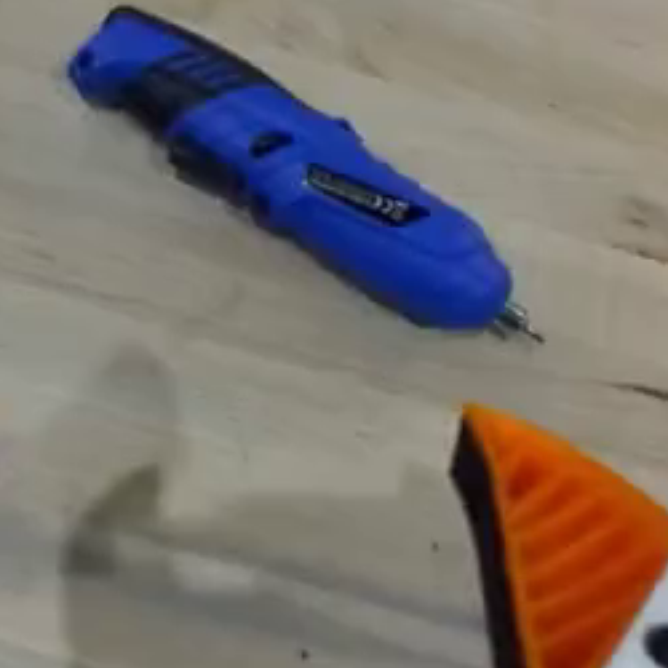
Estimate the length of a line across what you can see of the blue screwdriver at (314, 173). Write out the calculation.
Real size ≈ 5.4 cm
Opposite edges: (275, 233), (347, 123)
Size in pixels = sqrt((347 - 275)^2 + (233 - 123)^2) = 131 px
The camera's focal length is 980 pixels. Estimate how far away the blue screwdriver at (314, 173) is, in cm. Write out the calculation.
Depth = focal length * real size / size in pixels = 980 * 5.4 / 131 = 40.4 cm
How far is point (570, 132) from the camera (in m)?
0.447
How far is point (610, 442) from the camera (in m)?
0.430
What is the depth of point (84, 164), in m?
0.433
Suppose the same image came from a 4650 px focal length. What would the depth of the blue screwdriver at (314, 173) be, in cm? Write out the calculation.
Depth = focal length * real size / size in pixels = 4650 * 5.4 / 131 = 191.7 cm
